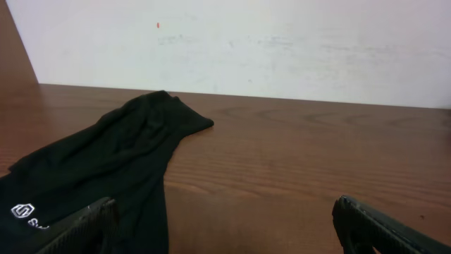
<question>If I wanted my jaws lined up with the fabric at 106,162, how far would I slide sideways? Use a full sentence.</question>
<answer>The left-right offset of the fabric at 106,162 with respect to the end effector is 6.9 inches to the left.</answer>
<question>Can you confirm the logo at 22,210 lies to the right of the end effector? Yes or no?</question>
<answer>No</answer>
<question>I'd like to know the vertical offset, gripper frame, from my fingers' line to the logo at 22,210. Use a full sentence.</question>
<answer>Viewed through the wrist-mounted camera, the logo at 22,210 is displaced vertically from the gripper's boresight by 4.5 inches down.</answer>
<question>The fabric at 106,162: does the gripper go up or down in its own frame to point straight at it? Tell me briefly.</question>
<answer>Go down.</answer>
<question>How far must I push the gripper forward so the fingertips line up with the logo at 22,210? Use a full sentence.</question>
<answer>The fingertips would come level with the logo at 22,210 after a forward move of 4.2 inches.</answer>
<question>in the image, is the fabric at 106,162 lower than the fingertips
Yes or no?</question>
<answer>No.</answer>
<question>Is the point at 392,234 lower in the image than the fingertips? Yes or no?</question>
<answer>Yes.</answer>
